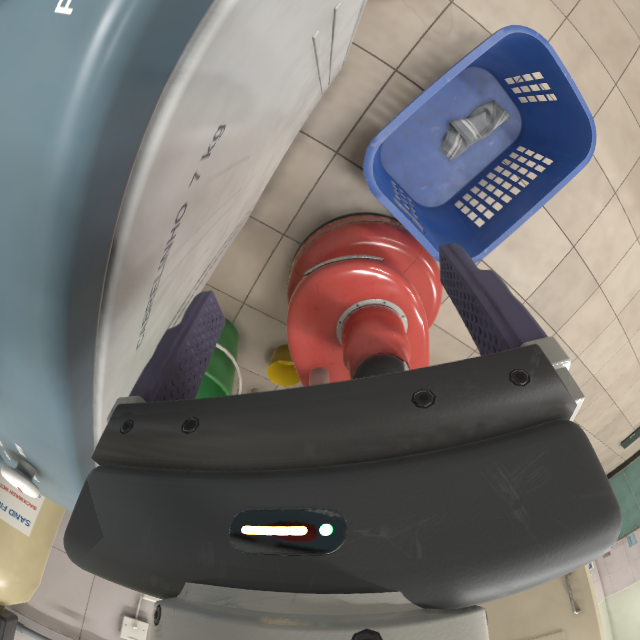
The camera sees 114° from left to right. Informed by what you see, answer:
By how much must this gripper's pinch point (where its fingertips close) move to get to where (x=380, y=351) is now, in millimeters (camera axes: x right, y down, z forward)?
(116, 79, 465)

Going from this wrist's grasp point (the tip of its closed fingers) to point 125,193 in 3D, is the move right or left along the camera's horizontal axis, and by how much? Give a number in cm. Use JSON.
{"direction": "left", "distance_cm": 7.0}

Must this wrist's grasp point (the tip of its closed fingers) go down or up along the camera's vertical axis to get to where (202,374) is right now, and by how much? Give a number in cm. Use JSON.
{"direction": "down", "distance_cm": 4.0}

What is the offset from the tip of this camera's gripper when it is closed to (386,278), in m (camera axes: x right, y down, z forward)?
(0.139, -0.071, 0.515)

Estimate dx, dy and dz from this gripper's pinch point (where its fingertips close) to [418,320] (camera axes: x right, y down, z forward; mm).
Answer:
(228, 18, 574)

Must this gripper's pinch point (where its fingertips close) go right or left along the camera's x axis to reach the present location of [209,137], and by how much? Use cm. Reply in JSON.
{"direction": "left", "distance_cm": 5.6}

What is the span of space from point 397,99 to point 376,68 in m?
0.106

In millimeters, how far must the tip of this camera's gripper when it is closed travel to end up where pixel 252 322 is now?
1045

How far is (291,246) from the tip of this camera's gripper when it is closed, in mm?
870

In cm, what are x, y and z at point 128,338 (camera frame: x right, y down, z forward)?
(-12.2, 1.2, 17.9)

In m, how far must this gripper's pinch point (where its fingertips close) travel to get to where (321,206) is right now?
0.825

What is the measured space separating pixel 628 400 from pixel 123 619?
121.62 inches

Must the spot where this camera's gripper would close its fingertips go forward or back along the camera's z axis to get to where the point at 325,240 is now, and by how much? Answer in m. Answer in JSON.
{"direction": "forward", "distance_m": 0.675}

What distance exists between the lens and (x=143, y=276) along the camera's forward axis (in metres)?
0.153

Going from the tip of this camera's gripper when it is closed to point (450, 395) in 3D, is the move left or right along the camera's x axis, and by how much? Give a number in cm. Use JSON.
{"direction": "right", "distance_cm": 2.3}

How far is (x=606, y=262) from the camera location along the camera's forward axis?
954 millimetres

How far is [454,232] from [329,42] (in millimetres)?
652

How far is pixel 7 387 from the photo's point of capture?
96mm

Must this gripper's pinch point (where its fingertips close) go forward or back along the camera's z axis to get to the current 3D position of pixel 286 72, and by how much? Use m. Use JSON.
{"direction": "forward", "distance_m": 0.032}

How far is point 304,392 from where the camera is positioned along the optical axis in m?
0.067
